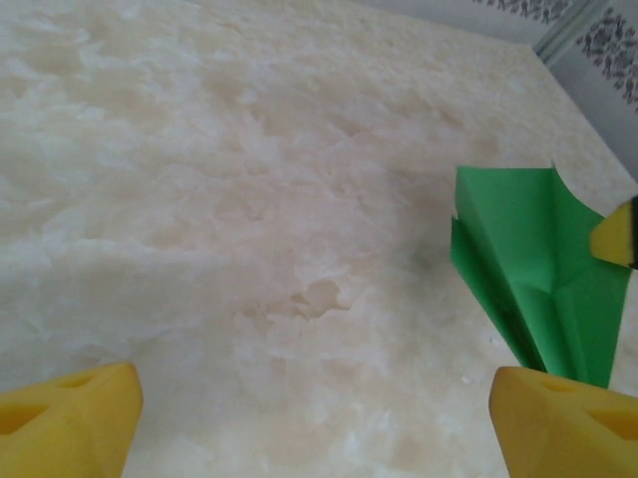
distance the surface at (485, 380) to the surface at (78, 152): 34 cm
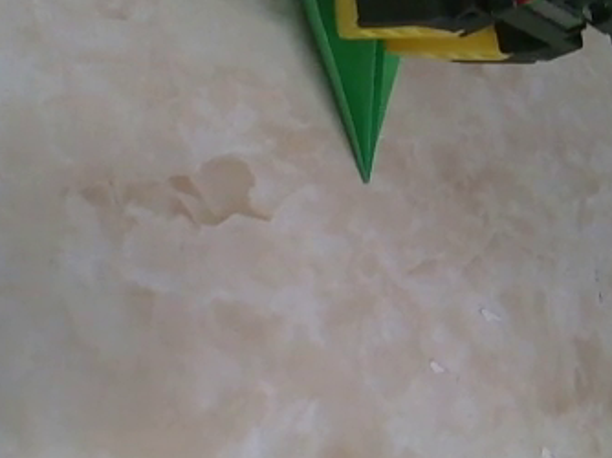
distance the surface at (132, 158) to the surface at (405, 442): 16 cm
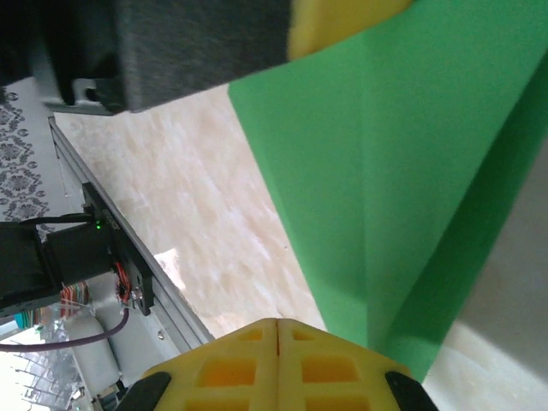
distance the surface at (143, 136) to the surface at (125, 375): 61 cm
